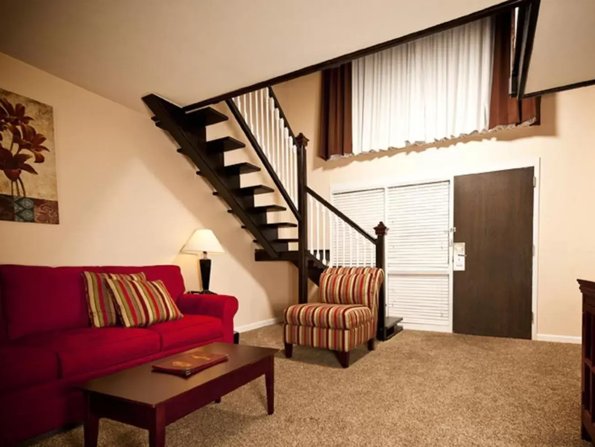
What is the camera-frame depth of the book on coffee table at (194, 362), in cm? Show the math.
Edge pixels: (151, 369), (227, 356)
Actual size across the line of sight ≈ 38.7 cm
Size in the image = √((227 - 151)² + (369 - 356)²) = 77 px
Focal length ≈ 330 px
Depth = focal length × actual size / size in the image = 330 × 38.7 / 77 = 165.9 cm
